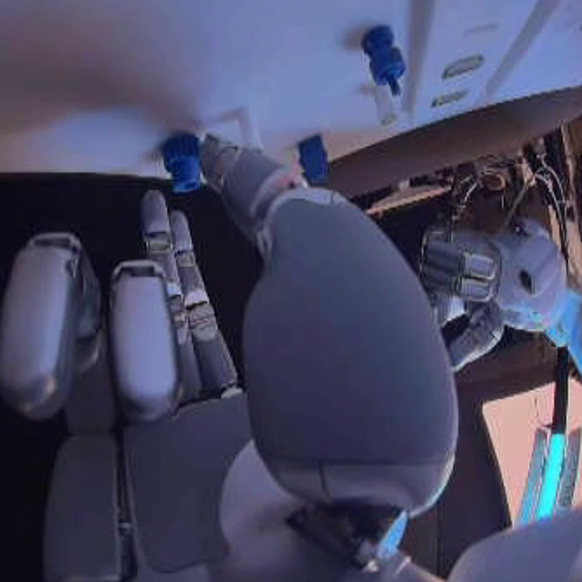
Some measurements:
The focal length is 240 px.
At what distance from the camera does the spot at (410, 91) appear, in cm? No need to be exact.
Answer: 12 centimetres
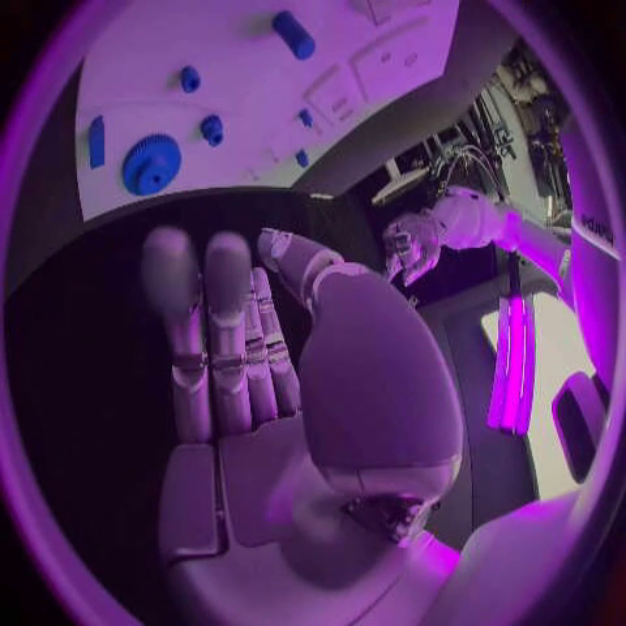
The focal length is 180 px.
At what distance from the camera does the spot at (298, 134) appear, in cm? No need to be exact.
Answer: 22 centimetres
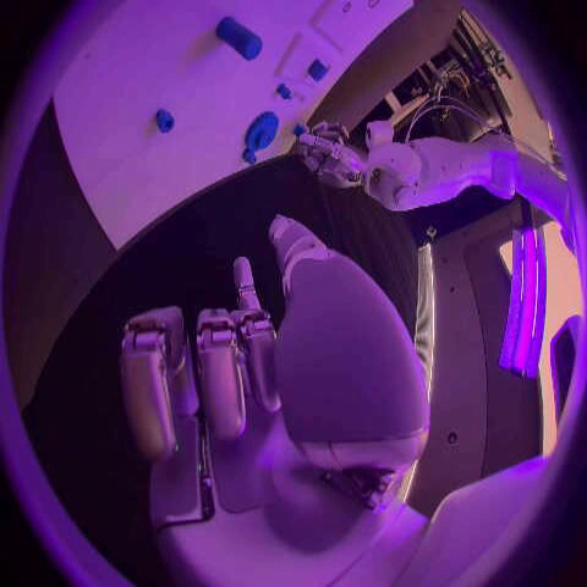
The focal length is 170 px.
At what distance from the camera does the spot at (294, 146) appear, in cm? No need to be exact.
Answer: 35 centimetres
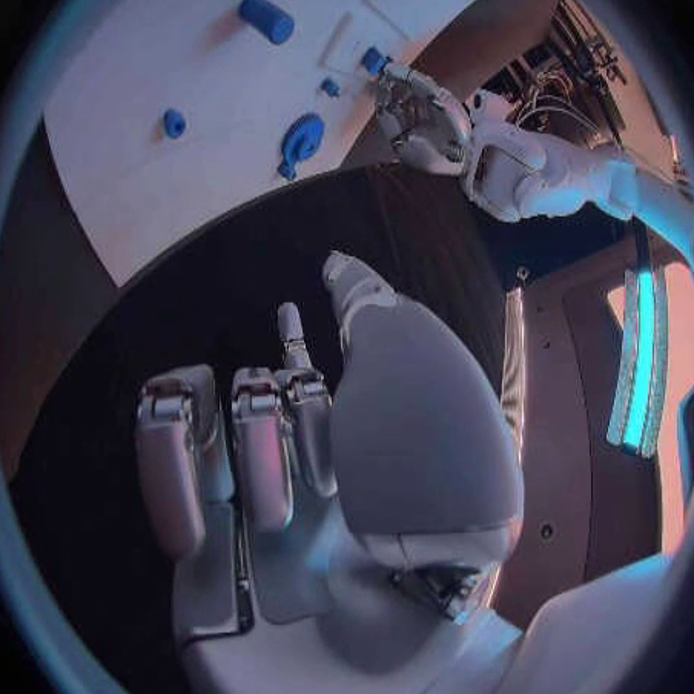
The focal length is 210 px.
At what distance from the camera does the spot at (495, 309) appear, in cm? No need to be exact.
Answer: 178 centimetres
